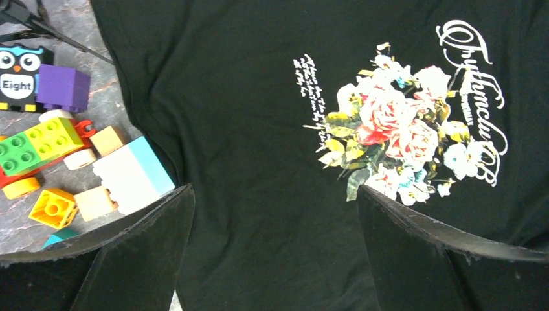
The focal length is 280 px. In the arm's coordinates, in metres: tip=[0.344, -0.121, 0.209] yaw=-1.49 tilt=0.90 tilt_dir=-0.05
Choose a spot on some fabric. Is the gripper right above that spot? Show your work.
Fabric: at (263, 81)
Going straight down, the gripper lands at: (252, 173)
Offset right in the picture ~ 0.014 m
Offset up in the picture ~ 0.111 m
Picture right, in the arm's axes = (cos(yaw), sin(yaw)) = (cos(-1.49), sin(-1.49)) = (0.081, -0.997)
Picture up, in the arm's axes = (-sin(yaw), cos(yaw)) = (0.997, 0.081)
Move = offset right * picture right + offset up * picture up = 0.014 * (0.081, -0.997) + 0.111 * (0.997, 0.081) = (0.112, -0.005) m
Target = tip + move = (0.344, -0.121) + (0.112, -0.005) = (0.456, -0.126) m
Distance to move = sqrt(0.112**2 + (-0.005)**2) = 0.112 m
Lined up (within 0.02 m)? 0.112 >= 0.02, so no
